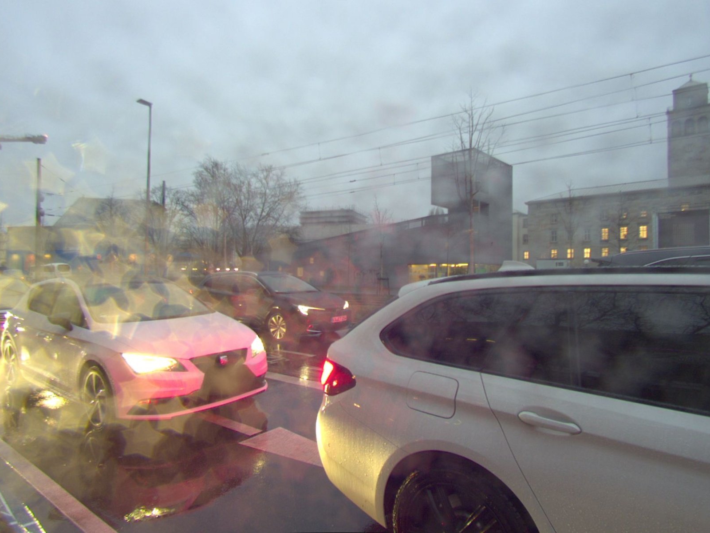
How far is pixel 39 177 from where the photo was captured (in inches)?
1304

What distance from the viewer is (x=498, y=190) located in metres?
46.9

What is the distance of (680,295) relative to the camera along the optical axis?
1645 millimetres

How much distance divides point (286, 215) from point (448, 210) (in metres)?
38.7

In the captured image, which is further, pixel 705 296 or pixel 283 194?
pixel 283 194

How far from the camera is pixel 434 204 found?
45.3 metres

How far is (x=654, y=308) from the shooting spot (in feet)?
5.65

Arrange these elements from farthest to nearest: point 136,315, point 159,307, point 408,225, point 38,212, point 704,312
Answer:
point 408,225, point 38,212, point 159,307, point 136,315, point 704,312

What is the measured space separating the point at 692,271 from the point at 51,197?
1521 inches

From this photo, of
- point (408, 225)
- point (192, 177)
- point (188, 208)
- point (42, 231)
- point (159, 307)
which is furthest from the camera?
point (192, 177)

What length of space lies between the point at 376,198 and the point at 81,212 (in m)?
25.4

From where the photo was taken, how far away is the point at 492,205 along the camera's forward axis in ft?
150

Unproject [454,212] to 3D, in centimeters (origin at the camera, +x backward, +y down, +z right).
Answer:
(-4773, -558, 1063)

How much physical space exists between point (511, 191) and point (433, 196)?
10.2 meters

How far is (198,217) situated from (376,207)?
152ft

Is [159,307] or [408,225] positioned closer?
[159,307]

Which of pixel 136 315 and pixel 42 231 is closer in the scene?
pixel 136 315

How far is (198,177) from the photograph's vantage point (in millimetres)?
77114

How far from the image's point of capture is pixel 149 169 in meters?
19.3

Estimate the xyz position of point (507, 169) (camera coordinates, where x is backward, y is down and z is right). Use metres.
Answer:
(-48.78, -10.26, 16.68)

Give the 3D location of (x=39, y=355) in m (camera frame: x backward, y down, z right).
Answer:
(-5.27, 1.05, -3.81)

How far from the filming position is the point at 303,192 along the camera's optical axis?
77.6m

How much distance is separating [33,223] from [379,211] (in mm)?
23222
